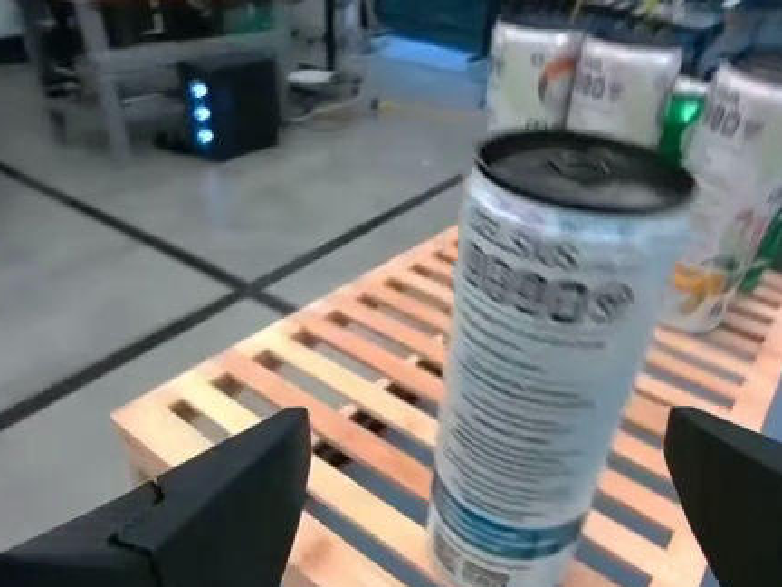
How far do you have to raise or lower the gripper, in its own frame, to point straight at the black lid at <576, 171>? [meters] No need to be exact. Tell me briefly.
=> The gripper should go 0.04 m up.
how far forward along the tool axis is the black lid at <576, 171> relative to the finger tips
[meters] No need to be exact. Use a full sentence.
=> The approach depth from the fingertips to the black lid at <576, 171> is about 0.06 m.
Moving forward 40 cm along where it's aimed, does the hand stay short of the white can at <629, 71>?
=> No
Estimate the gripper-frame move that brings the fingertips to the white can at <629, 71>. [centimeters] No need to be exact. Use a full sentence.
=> Move the gripper 9 cm right, 8 cm up and 25 cm forward.
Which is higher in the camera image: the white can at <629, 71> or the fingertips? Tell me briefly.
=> In the camera image, the white can at <629, 71> appears higher than the fingertips.
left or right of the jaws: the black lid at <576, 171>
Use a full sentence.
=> To reach the black lid at <576, 171>, the hand has to go right.
